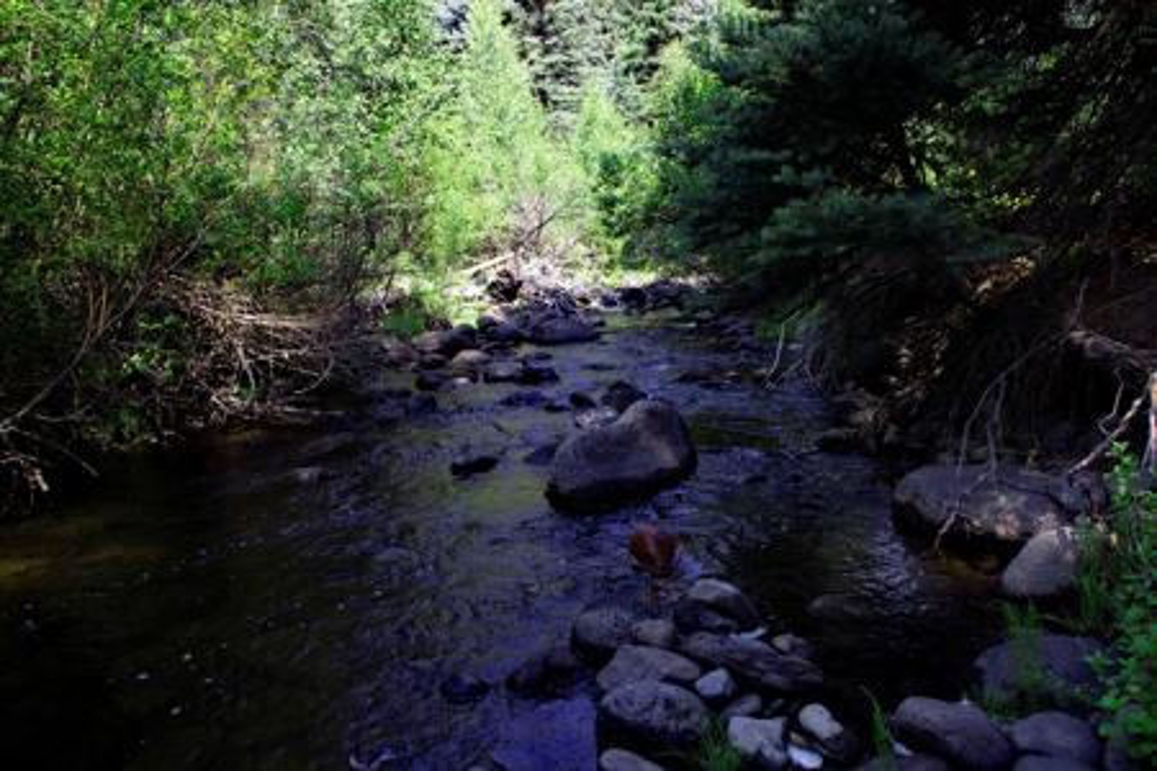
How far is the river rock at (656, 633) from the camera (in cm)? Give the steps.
Opposite edges: (631, 628), (675, 635)
Real size ≈ 28.7 cm
Apparent size = √((675 − 631)² + (635 − 628)²) = 45 px
Focal length ≈ 930 px
Depth = focal length × real size ÷ apparent size = 930 × 28.7 ÷ 45 = 593.1 cm
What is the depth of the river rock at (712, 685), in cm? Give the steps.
Opposite edges: (699, 696), (732, 677)
Real size ≈ 21.8 cm
Apparent size = √((732 − 699)² + (696 − 677)²) = 38 px
Depth = focal length × real size ÷ apparent size = 930 × 21.8 ÷ 38 = 533.5 cm
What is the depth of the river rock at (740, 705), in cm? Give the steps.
Opposite edges: (723, 710), (762, 705)
Real size ≈ 21.8 cm
Apparent size = √((762 − 723)² + (710 − 705)²) = 39 px
Depth = focal length × real size ÷ apparent size = 930 × 21.8 ÷ 39 = 519.8 cm
